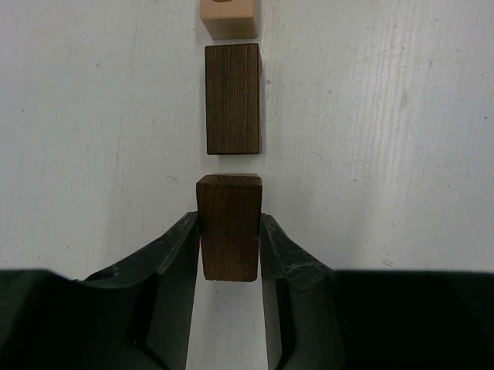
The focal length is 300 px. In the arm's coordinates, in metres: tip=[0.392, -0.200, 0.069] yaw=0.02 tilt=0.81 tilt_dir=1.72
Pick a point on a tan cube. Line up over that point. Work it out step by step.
Tan cube: at (227, 18)
Spot straight below the gripper: (230, 221)
Gap right in the image ≈ -0.006 m
Gap up in the image ≈ 0.107 m
Image right, in the arm's axes = (cos(yaw), sin(yaw)) = (cos(0.02), sin(0.02)) = (1.000, 0.020)
Image up, in the arm's axes = (-sin(yaw), cos(yaw)) = (-0.020, 1.000)
Move = gap right × image right + gap up × image up = -0.006 × (1.000, 0.020) + 0.107 × (-0.020, 1.000) = (-0.008, 0.107) m
Target = tip + move = (0.392, -0.200) + (-0.008, 0.107) = (0.384, -0.093) m
Distance to move = √((-0.008)² + 0.107²) = 0.107 m
Already lined up (within 0.02 m)? 0.107 ≥ 0.02, so no
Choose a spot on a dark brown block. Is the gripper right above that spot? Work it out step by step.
Dark brown block: at (232, 65)
Spot straight below the gripper: (230, 221)
Gap right in the image ≈ -0.002 m
Gap up in the image ≈ 0.082 m
Image right, in the arm's axes = (cos(yaw), sin(yaw)) = (cos(0.02), sin(0.02)) = (1.000, 0.020)
Image up, in the arm's axes = (-sin(yaw), cos(yaw)) = (-0.020, 1.000)
Move = gap right × image right + gap up × image up = -0.002 × (1.000, 0.020) + 0.082 × (-0.020, 1.000) = (-0.004, 0.082) m
Target = tip + move = (0.392, -0.200) + (-0.004, 0.082) = (0.388, -0.118) m
Distance to move = √((-0.004)² + 0.082²) = 0.082 m
Lined up (within 0.02 m)? 0.082 ≥ 0.02, so no
